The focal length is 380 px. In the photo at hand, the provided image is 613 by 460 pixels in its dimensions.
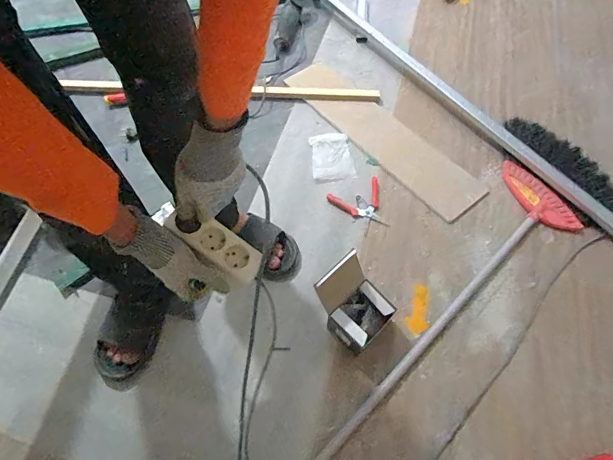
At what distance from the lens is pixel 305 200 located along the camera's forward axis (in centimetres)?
101.0

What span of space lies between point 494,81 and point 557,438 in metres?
1.065

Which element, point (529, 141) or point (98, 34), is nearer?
point (98, 34)

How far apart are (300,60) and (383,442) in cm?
123.6

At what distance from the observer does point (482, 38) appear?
4.610 ft

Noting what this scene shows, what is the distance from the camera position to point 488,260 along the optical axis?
91.3 centimetres

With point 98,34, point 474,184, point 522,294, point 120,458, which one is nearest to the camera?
point 98,34

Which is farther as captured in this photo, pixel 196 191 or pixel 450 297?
pixel 450 297

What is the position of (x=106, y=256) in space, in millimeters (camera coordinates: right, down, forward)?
(-444, 58, 838)

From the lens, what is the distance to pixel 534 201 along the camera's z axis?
3.177ft

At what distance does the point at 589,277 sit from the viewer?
2.894 feet

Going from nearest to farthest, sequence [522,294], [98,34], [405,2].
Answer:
[98,34] < [522,294] < [405,2]

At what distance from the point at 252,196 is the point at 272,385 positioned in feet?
1.466

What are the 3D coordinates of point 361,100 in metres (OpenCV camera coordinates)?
(0.175, -0.412, 1.200)

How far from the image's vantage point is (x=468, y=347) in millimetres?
803

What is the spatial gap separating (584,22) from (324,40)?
103.6 centimetres

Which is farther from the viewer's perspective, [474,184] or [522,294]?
[474,184]

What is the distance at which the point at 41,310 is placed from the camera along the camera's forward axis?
85.4 cm

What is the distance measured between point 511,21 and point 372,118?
83.1 centimetres

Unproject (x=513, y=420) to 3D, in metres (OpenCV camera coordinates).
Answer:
(0.403, 0.372, 0.737)

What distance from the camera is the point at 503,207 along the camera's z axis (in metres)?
0.977

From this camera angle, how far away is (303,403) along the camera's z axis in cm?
76.4

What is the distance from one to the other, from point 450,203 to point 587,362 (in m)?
0.450
